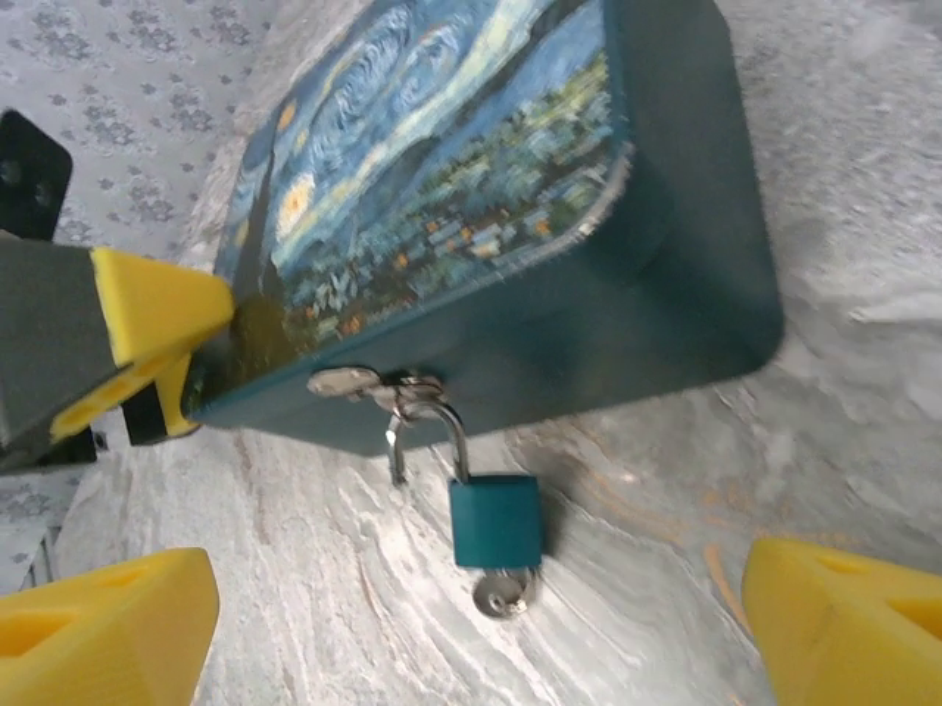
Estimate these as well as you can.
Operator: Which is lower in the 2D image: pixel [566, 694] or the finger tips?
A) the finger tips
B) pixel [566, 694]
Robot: B) pixel [566, 694]
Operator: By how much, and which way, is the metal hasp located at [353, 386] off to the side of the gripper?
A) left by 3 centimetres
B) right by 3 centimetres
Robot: A) left by 3 centimetres
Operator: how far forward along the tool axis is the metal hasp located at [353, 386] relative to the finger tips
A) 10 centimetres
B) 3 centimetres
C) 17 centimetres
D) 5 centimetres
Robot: D) 5 centimetres
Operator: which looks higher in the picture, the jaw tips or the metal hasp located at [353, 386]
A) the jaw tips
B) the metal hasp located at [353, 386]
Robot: B) the metal hasp located at [353, 386]
